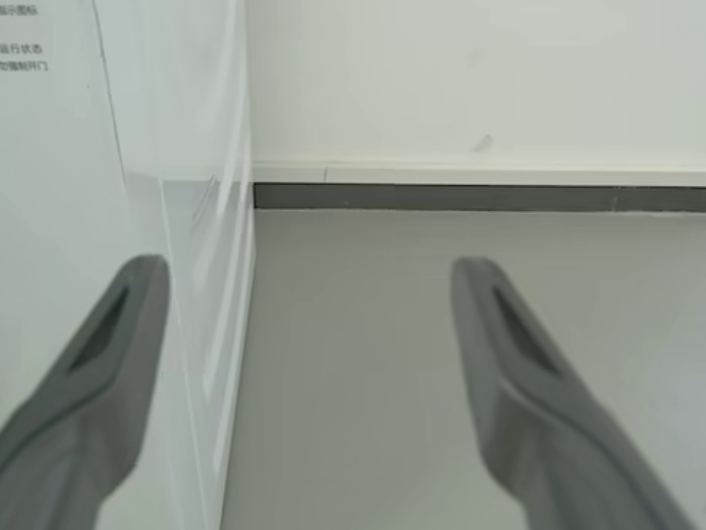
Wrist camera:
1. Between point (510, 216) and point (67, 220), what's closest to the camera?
point (67, 220)
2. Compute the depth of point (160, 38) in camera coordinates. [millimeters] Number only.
341
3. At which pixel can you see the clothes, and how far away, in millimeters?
not in view
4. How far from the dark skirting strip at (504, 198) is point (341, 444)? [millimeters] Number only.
460
